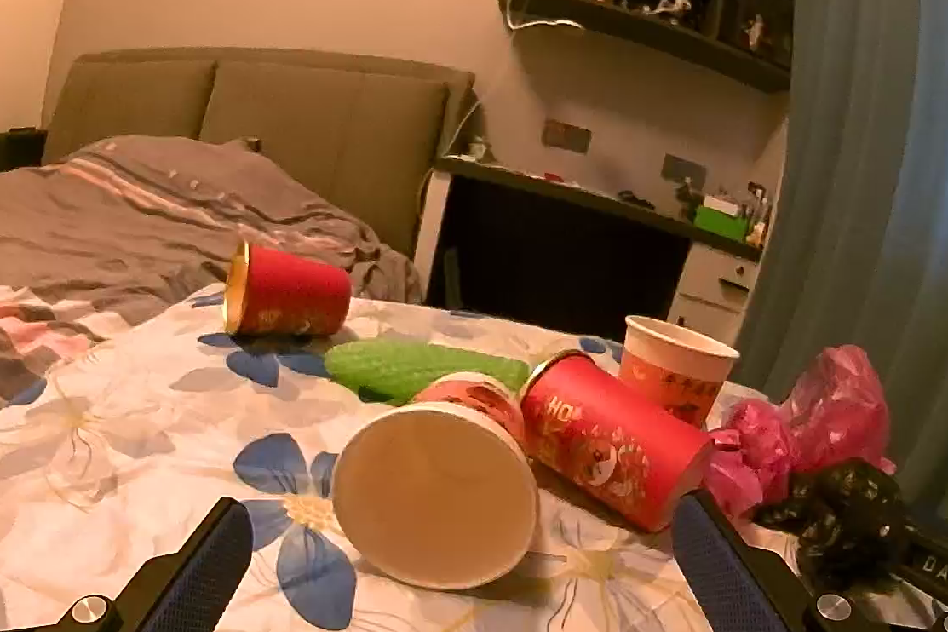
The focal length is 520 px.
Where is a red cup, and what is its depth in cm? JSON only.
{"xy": [277, 293], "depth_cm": 33.6}
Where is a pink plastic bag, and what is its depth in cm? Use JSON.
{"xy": [835, 416], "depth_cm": 23.8}
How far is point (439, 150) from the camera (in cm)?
157.4
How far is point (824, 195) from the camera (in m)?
0.96
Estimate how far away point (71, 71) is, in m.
1.56
